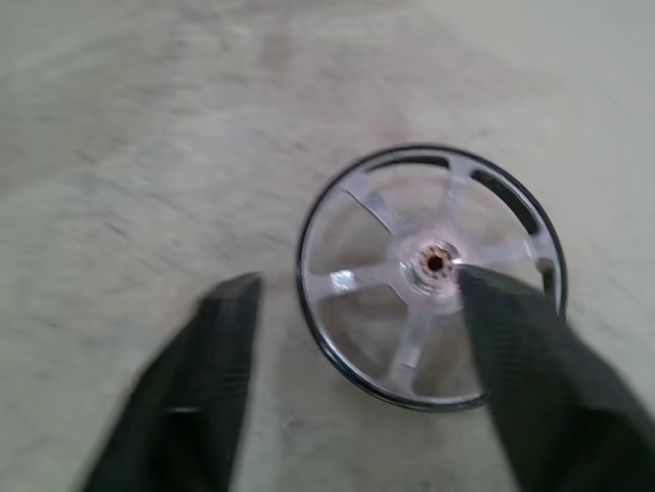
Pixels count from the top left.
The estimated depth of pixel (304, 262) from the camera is one hundred twenty millimetres.
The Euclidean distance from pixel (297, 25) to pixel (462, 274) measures one hundred seventy millimetres.
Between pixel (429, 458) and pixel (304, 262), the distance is sixty-two millimetres.
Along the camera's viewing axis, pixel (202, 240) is one hundred thirty-eight millimetres out.
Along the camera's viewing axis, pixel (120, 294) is one hundred twenty-six millimetres out.
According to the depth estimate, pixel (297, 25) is two hundred eight millimetres from the camera.
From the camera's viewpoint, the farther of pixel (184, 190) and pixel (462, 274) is pixel (184, 190).
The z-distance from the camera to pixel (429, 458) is one hundred five millimetres.
